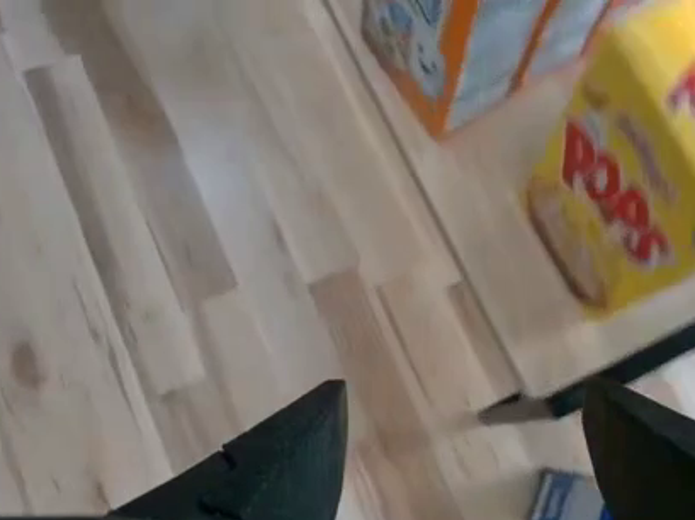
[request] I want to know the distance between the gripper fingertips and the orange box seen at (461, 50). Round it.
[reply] 0.15 meters
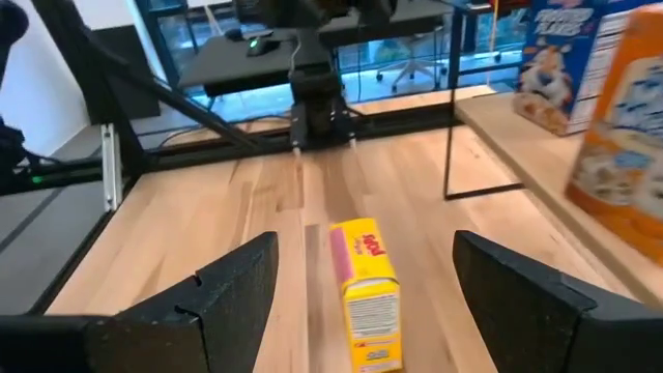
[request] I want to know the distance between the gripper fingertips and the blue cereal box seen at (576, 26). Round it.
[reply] 0.28 meters
